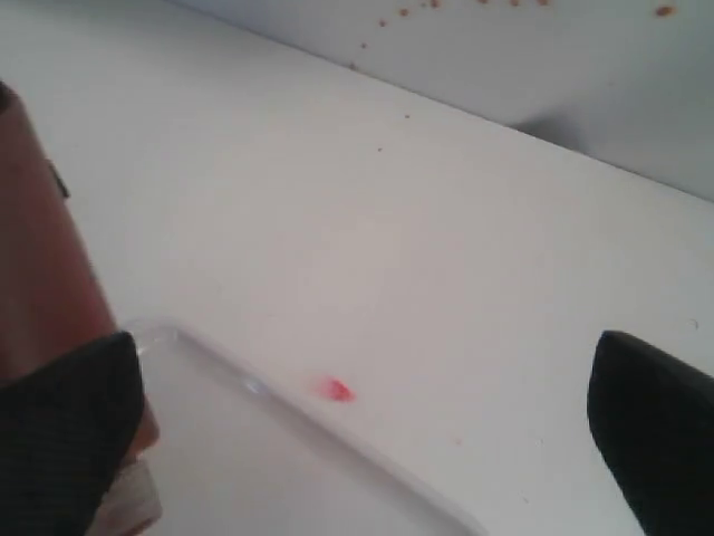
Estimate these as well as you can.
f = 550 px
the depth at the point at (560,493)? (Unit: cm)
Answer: 32.2cm
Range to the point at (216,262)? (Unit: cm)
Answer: 39.4cm
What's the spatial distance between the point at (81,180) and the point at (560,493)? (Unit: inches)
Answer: 15.7in
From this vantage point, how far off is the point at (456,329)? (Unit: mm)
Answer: 378mm
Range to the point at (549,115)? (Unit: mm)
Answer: 472mm
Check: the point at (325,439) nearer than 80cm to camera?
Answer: Yes
